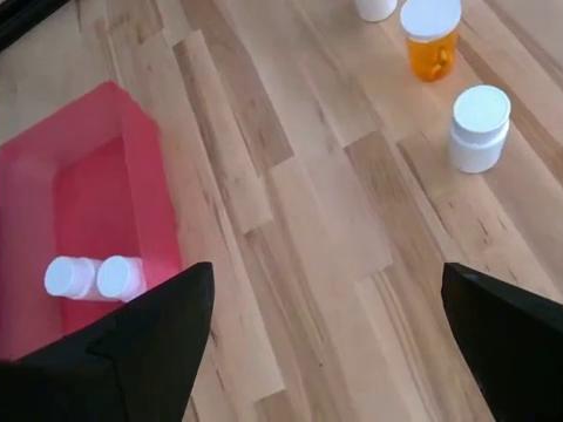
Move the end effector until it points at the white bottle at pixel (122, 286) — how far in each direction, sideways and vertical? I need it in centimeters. 16 to the left, 11 down
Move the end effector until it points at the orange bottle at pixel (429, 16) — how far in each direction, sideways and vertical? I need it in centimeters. 9 to the right, 9 up
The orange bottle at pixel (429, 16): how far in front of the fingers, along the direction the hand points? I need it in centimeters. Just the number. 23
